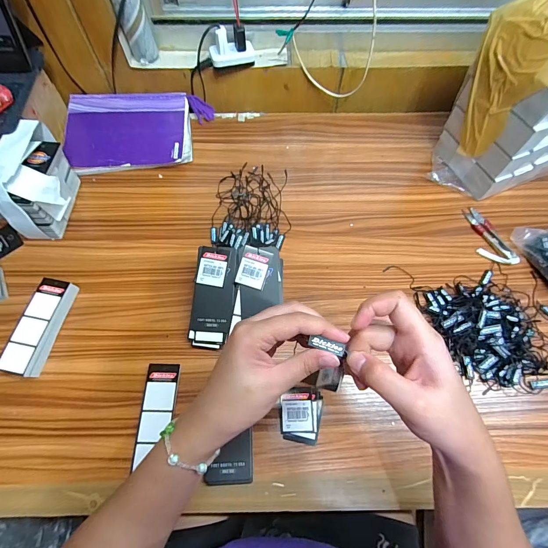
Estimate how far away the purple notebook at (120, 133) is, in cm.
56.5
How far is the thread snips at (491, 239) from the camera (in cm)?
50.1
